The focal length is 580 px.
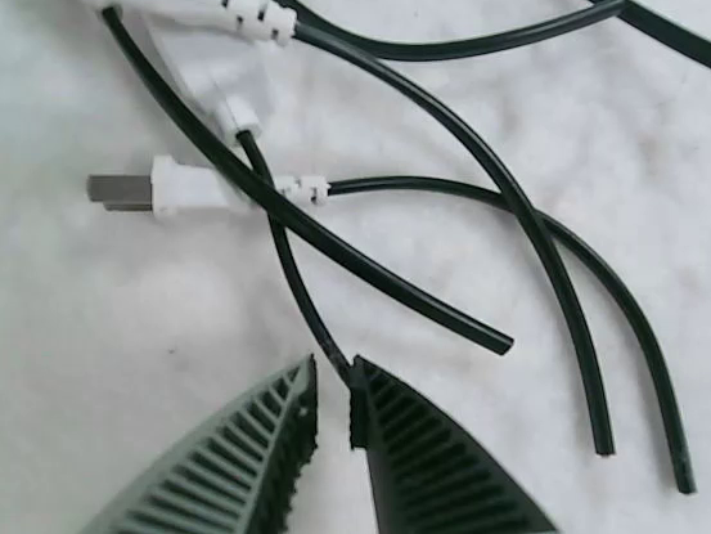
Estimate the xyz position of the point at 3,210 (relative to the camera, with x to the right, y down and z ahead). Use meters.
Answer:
(-0.080, -0.013, 0.131)

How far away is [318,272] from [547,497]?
0.07 metres

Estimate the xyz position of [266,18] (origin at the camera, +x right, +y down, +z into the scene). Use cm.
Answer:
(-1.5, -4.3, 10.0)

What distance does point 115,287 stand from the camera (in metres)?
0.13

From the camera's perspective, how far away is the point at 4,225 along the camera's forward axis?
0.429 ft

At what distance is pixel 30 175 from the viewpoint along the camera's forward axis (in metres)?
0.13

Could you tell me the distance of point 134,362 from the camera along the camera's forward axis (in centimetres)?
12.9

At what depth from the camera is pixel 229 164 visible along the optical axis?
0.11 metres

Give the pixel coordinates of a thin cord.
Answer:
(291, 267)

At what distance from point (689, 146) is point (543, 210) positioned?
36 millimetres

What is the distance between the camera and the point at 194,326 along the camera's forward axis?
0.426ft

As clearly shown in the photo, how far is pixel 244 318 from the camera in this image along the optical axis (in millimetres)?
130

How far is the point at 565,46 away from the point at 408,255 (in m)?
0.06

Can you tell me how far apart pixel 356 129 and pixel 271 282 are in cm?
4.0

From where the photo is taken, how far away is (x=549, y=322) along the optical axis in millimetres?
132

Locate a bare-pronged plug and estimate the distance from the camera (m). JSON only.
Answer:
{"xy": [163, 192], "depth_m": 0.108}
